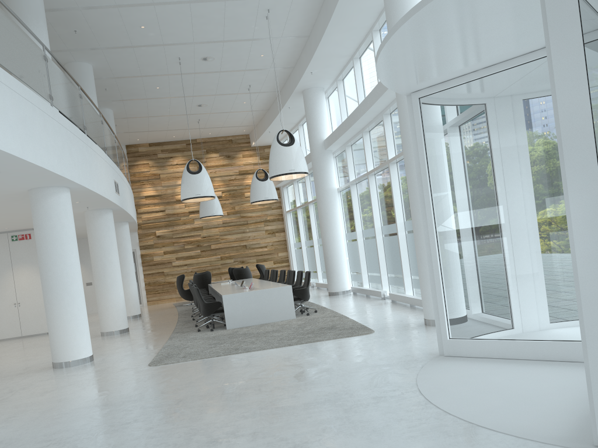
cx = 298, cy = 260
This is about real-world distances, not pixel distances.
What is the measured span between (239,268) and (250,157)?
5043mm

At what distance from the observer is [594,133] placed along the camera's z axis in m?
3.03

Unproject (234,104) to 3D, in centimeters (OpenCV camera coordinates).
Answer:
(-220, -531, 1765)

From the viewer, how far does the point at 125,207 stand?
13.6 m

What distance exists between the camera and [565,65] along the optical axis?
10.1 feet

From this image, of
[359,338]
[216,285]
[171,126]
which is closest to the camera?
[359,338]

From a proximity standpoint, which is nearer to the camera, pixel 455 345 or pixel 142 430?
pixel 142 430

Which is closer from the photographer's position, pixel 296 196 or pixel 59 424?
pixel 59 424

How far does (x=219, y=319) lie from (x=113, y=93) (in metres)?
7.80

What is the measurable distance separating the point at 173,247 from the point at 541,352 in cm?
1814

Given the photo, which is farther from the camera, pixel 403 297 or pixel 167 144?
pixel 167 144

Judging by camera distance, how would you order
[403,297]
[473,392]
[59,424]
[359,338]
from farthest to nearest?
[403,297], [359,338], [59,424], [473,392]

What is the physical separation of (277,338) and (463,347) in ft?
12.3

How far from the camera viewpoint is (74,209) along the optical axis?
39.5 feet

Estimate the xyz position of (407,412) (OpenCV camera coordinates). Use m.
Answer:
(0.92, 1.28, 4.36)

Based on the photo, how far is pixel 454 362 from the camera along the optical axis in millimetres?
5772

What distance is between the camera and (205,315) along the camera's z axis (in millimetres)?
11017

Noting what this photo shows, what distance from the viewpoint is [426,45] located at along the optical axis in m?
4.59

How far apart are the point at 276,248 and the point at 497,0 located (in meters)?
18.8

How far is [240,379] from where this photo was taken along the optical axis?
6318mm

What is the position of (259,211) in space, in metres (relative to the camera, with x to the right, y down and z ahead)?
(-1.70, -2.09, 22.31)

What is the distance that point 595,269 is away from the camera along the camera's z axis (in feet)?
10.1

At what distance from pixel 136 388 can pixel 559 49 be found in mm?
5796
